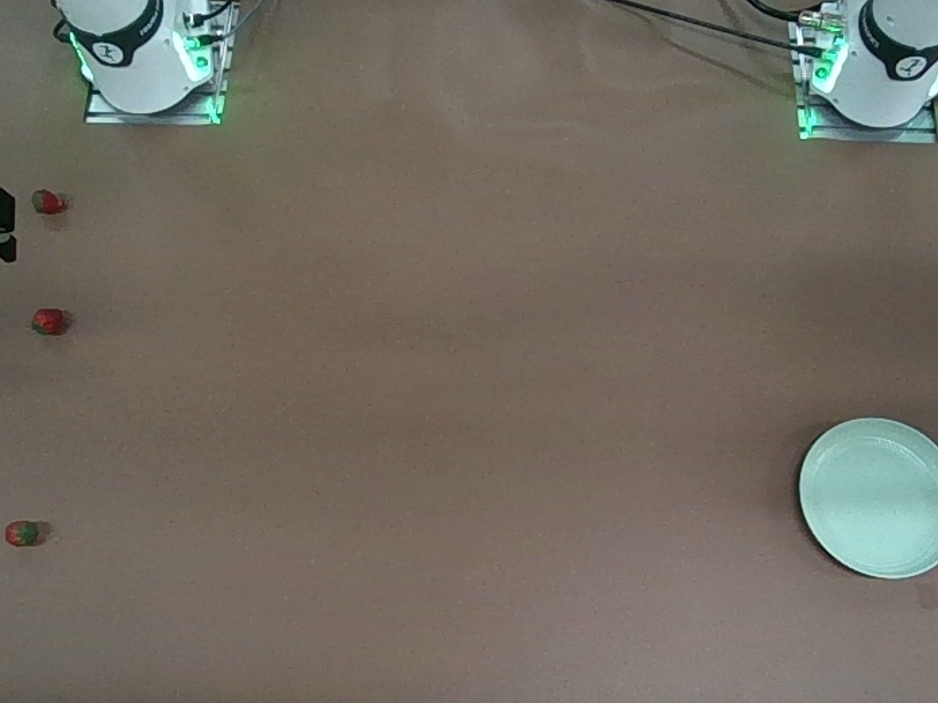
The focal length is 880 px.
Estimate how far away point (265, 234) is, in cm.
119.8
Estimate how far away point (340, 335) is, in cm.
115.0
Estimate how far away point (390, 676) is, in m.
1.011
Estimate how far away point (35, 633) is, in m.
1.029
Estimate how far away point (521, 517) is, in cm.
107.2
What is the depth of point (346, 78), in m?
1.277
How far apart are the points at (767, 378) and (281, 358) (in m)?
0.626
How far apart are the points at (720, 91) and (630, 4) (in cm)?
19.1
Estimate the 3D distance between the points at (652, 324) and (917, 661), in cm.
51.3
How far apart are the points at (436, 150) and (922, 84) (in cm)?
66.7
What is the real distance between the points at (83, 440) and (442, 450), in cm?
45.2
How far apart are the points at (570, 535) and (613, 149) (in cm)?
55.4
